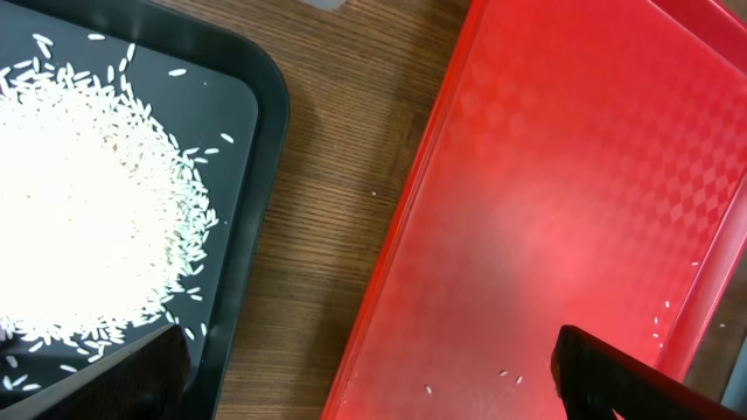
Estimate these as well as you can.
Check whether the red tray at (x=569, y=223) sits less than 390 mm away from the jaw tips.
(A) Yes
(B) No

A

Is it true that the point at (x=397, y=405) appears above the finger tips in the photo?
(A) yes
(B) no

B

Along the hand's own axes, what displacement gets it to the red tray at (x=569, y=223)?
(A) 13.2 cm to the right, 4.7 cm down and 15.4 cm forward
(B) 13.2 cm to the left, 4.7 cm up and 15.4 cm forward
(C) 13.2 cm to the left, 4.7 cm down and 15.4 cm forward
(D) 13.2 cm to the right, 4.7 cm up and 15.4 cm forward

A

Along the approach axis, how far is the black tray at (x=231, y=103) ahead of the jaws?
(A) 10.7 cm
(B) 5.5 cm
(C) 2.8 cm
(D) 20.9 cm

A

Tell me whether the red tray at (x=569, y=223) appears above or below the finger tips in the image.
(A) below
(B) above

B

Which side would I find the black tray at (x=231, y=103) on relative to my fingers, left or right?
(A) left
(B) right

A

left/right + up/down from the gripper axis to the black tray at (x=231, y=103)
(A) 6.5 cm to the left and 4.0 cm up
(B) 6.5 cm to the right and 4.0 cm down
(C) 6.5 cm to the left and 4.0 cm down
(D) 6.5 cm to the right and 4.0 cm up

A

